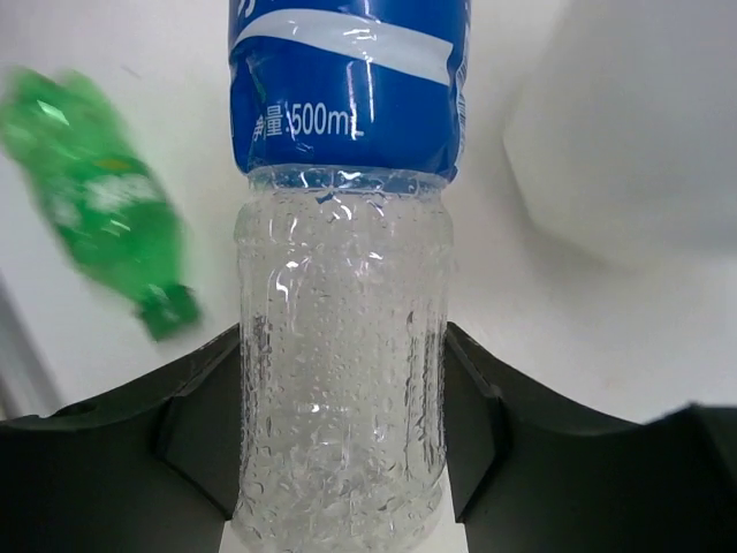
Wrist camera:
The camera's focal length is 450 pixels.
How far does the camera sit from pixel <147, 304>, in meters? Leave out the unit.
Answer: 0.25
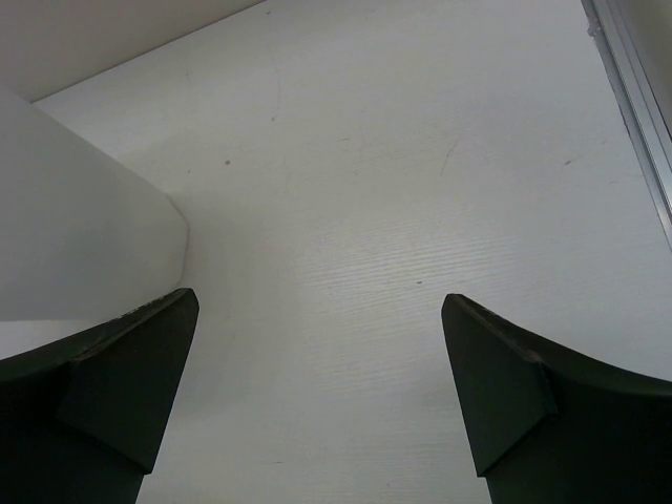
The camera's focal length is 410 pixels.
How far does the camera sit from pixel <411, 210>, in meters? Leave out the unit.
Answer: 0.39
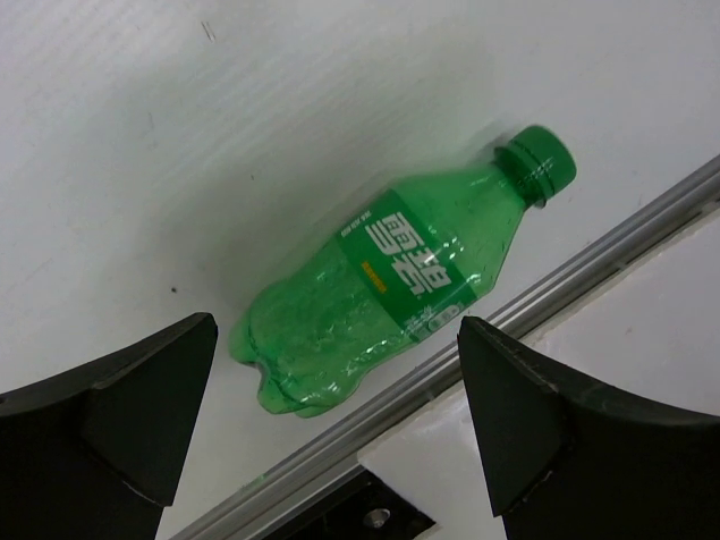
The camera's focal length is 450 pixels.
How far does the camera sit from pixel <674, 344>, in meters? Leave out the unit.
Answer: 0.31
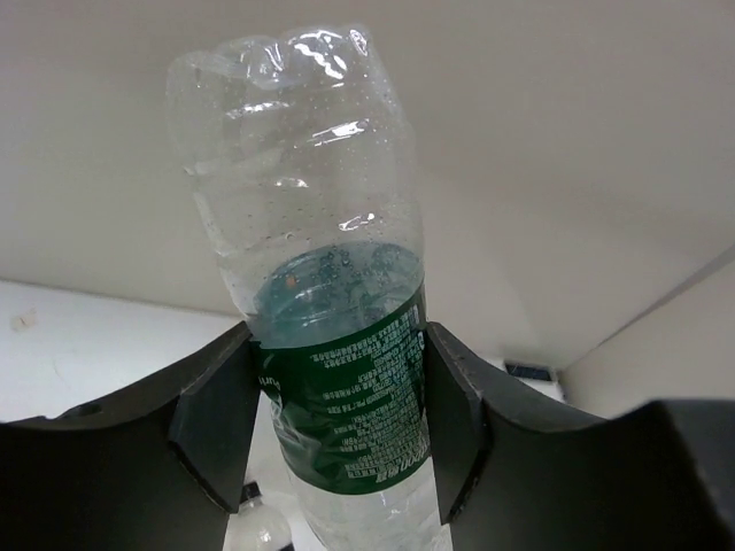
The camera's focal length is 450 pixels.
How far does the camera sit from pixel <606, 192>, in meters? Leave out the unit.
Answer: 0.50
